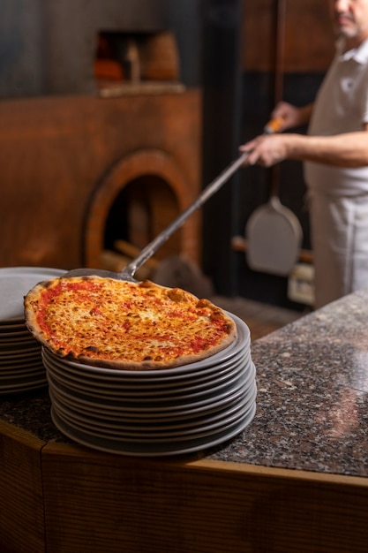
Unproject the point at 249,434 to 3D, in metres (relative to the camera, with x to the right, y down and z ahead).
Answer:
(0.12, 0.30, 1.29)

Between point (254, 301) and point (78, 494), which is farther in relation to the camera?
point (254, 301)

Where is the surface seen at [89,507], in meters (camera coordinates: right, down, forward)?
(-0.17, 0.42, 1.24)

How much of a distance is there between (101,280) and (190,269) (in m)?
2.59

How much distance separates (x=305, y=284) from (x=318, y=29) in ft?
4.76

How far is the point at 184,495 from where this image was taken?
120 centimetres

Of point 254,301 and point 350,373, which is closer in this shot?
point 350,373

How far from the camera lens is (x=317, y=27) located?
3.73m

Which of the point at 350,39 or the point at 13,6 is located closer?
the point at 350,39

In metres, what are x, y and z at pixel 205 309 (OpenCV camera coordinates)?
(0.04, 0.07, 1.38)

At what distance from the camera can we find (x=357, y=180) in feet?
8.95

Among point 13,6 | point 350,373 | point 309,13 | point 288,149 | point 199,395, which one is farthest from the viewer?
point 309,13

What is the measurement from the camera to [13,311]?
56.2 inches

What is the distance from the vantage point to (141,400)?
3.70ft

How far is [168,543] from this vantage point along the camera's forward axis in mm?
1231

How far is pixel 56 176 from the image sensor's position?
348 cm

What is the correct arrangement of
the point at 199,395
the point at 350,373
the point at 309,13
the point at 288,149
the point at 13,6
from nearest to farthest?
the point at 199,395, the point at 350,373, the point at 288,149, the point at 13,6, the point at 309,13

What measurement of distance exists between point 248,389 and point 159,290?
317 mm

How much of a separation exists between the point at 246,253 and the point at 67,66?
63.3 inches

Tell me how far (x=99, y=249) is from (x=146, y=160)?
1.91ft

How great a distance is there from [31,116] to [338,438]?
252cm

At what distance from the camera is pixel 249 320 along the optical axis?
13.4 ft

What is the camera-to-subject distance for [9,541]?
138 centimetres
